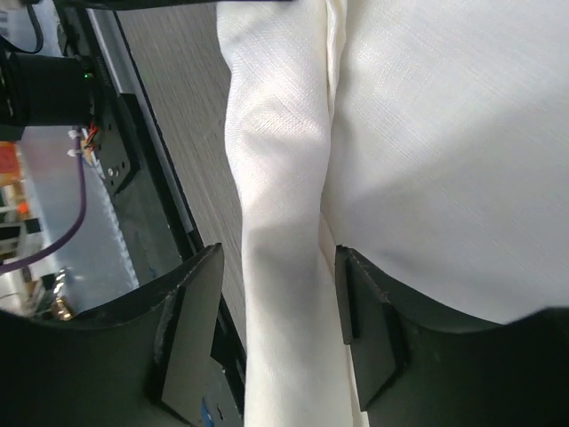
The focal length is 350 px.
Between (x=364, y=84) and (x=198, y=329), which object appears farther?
(x=364, y=84)

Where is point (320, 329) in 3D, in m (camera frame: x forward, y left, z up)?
(0.152, -0.015, -0.051)

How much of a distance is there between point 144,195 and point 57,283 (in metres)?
0.41

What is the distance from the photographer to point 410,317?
72 mm

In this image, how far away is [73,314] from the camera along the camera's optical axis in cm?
58.6

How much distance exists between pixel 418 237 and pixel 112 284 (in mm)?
401

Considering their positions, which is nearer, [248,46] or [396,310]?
[396,310]

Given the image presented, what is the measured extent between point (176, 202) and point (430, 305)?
10.31 inches

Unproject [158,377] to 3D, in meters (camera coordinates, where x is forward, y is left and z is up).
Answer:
(0.077, 0.028, -0.037)

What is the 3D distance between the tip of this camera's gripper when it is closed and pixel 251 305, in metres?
0.03

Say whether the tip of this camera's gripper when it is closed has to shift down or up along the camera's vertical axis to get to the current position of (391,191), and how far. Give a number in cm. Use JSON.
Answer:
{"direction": "up", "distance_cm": 2.7}

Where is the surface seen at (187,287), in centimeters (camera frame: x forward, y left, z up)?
(9.7, 2.8, -2.1)

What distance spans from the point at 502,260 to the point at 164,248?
0.27 m

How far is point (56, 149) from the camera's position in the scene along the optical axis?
1.608ft

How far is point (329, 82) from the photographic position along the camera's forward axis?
152 millimetres

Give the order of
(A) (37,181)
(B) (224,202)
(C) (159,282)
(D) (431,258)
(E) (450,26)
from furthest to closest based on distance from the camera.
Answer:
(A) (37,181) > (B) (224,202) > (D) (431,258) > (E) (450,26) > (C) (159,282)

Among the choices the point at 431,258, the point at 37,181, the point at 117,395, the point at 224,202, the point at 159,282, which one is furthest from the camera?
the point at 37,181

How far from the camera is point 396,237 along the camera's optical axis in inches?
5.93

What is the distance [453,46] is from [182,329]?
0.13 meters

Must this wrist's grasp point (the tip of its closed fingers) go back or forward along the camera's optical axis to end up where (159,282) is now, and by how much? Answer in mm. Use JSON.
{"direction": "back", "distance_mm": 51}

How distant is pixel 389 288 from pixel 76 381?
7.3 centimetres

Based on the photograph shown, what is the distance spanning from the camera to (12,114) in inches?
11.08

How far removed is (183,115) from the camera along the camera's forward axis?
0.826ft

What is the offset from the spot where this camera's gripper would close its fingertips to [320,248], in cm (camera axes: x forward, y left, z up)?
(1.7, -1.9, 0.1)

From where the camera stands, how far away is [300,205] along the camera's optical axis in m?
0.15

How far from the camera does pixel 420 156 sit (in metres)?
0.14

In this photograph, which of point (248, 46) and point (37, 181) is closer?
point (248, 46)
